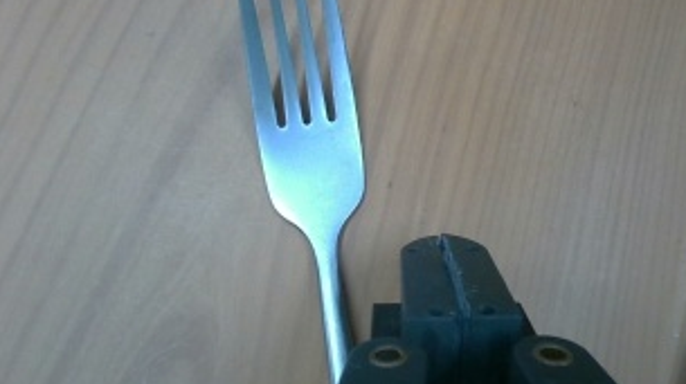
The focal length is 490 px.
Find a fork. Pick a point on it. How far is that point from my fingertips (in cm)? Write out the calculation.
Where the fingertips would meet: pixel (442, 275), depth ≈ 11.4 cm
Fork: pixel (309, 135), depth ≈ 11.9 cm
Forward = object depth − fingertip depth = 11.9 − 11.4 = 0.5 cm
Right of the fingertips ≈ -3.2 cm
Down from the fingertips ≈ -3.4 cm
Total distance = √(forward² + right² + down²) = √(0.5² + (-3.2)² + (-3.4)²) = 4.7 cm
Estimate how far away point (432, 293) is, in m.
0.082
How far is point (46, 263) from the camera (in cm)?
11.2
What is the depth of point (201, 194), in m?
0.117
